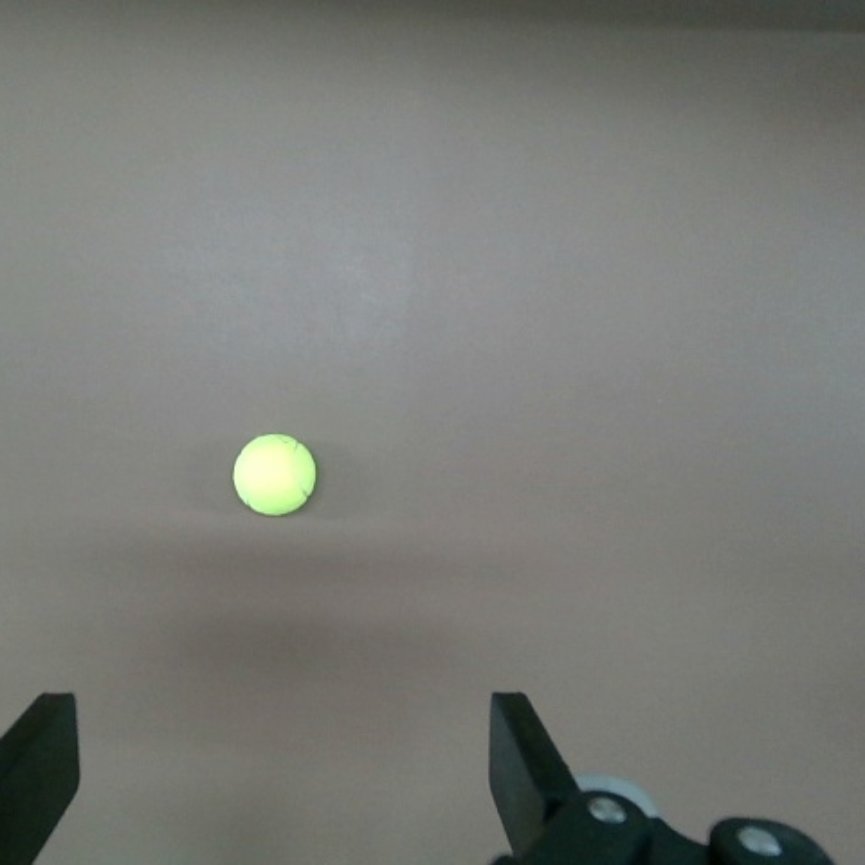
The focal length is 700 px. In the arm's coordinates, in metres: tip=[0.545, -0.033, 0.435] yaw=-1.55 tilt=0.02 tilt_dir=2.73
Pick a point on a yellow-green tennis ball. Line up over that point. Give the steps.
Yellow-green tennis ball: at (274, 473)
Where the gripper would land: (322, 459)
Error right in the image ≈ -0.036 m
Error up in the image ≈ -0.003 m
Image right, in the arm's axes = (cos(yaw), sin(yaw)) = (cos(-1.55), sin(-1.55)) = (0.021, -1.000)
Image up, in the arm's axes = (-sin(yaw), cos(yaw)) = (1.000, 0.021)
Move = error right × image right + error up × image up = -0.036 × (0.021, -1.000) + (-0.003) × (1.000, 0.021) = (-0.004, 0.036) m
Goal = tip + move = (0.545, -0.033) + (-0.004, 0.036) = (0.541, 0.003) m
Distance to move = √((-0.004)² + 0.036²) = 0.036 m
Lined up already (within 0.02 m)? 0.036 ≥ 0.02, so no
